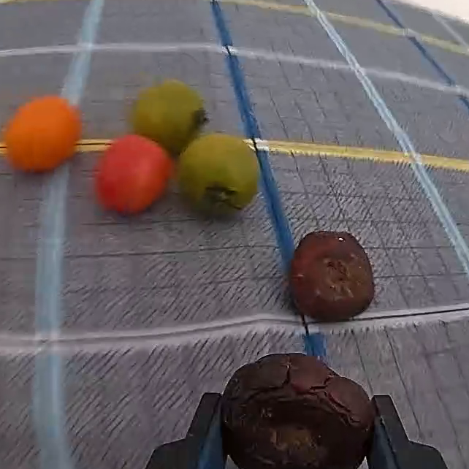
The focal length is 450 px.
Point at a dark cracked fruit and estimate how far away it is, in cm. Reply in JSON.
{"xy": [296, 430], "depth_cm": 10.1}
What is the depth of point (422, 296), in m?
0.21
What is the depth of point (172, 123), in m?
0.20
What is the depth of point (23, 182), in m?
0.18
